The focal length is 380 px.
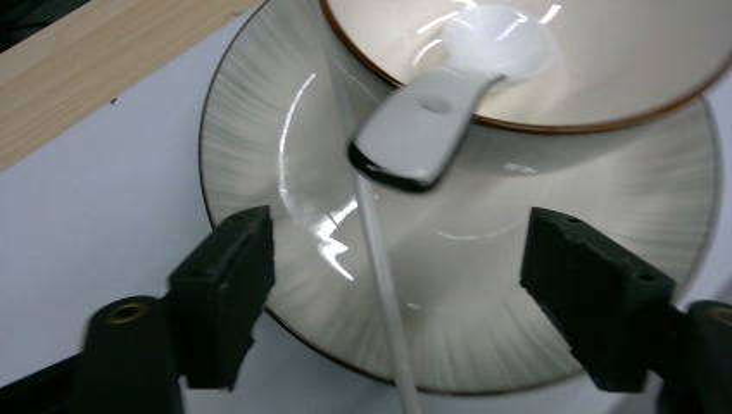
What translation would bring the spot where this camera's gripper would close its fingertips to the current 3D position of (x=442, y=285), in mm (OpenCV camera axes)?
(19, 22, 26)

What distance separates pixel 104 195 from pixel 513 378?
0.586 ft

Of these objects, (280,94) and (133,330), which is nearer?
(133,330)

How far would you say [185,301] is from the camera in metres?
0.064

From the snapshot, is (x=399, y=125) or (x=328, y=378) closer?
(x=399, y=125)

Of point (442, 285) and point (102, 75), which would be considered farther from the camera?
point (102, 75)

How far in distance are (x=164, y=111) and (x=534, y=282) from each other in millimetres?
174

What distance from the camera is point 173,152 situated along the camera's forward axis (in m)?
0.171

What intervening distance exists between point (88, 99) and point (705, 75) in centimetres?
24.2

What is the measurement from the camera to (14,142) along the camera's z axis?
0.180 meters

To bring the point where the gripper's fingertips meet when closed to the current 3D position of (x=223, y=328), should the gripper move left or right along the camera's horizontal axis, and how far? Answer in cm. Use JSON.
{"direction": "left", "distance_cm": 3.4}

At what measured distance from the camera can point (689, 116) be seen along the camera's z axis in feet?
0.434

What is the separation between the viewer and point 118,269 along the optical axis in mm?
155

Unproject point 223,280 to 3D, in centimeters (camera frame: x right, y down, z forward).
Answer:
(-2.5, 1.3, 6.6)

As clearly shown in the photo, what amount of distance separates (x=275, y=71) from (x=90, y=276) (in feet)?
0.380

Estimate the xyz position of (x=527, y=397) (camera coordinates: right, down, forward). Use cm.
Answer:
(5.8, 6.8, 13.3)

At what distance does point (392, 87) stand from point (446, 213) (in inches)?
2.80

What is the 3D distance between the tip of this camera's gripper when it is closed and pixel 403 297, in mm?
36

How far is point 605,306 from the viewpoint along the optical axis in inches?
2.71

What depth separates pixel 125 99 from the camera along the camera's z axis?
0.182 metres

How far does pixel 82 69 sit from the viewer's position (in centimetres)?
19.3

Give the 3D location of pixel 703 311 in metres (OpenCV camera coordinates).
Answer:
(0.056, 0.017, 0.061)

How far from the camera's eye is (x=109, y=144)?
0.572 feet

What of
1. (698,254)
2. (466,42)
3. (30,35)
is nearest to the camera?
(698,254)

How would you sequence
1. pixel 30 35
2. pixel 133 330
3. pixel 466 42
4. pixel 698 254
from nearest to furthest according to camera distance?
pixel 133 330 → pixel 698 254 → pixel 466 42 → pixel 30 35

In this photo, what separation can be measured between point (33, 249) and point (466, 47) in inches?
7.89

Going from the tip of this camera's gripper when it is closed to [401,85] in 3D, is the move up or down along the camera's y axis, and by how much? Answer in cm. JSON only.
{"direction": "up", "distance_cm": 3.6}
